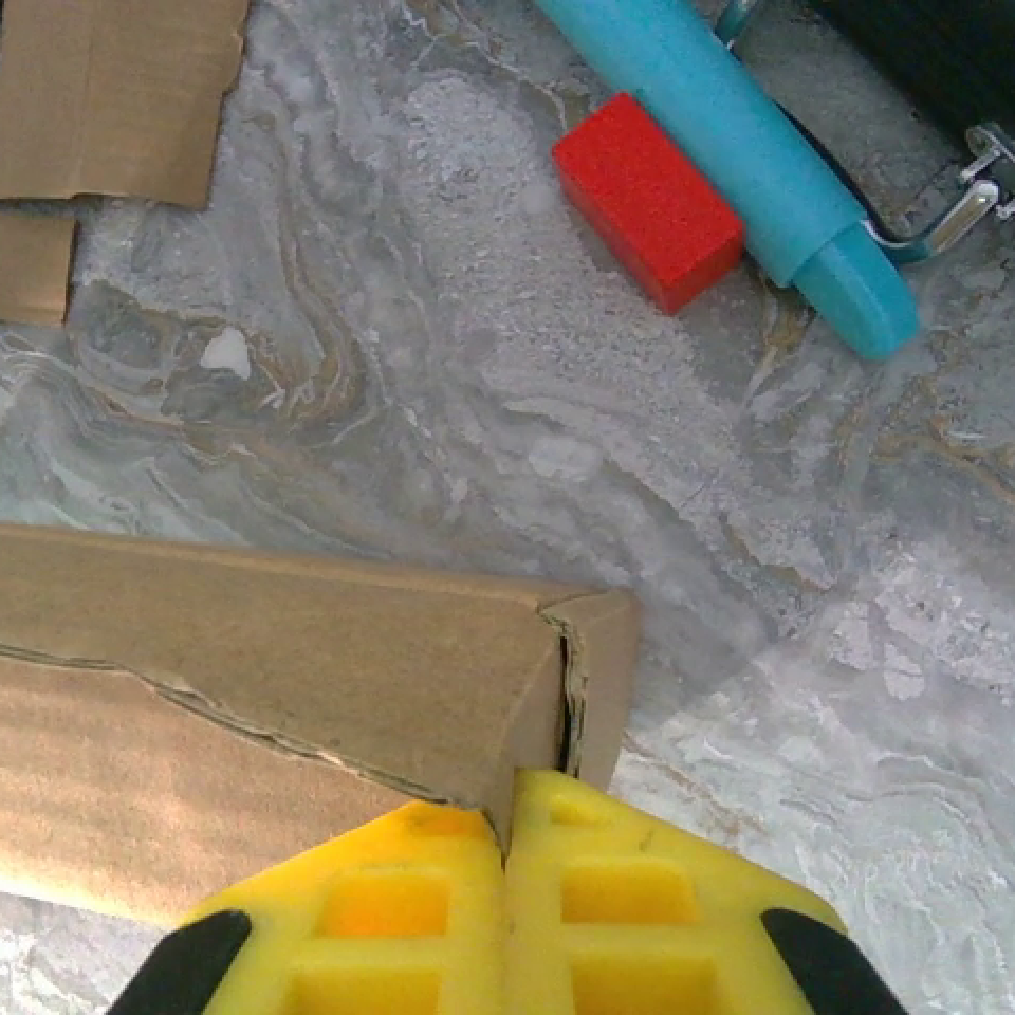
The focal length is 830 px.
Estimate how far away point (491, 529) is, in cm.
28.1
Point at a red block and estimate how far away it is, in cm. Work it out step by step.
Location: (654, 210)
Endpoints: (582, 124), (716, 283)
Size in the image = √((716 - 582)² + (283 - 124)²) = 208 px
Physical size ≈ 6.5 cm
Distance = focal length × physical size / size in the image = 830 × 6.5 / 208 = 25.9 cm
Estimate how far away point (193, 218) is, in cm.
31.7
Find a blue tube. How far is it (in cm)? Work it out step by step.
Location: (654, 51)
Endpoints: (711, 181), (785, 118)
Size in the image = √((785 - 711)² + (181 - 118)²) = 97 px
Physical size ≈ 2.7 cm
Distance = focal length × physical size / size in the image = 830 × 2.7 / 97 = 23.1 cm
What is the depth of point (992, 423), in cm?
25.0
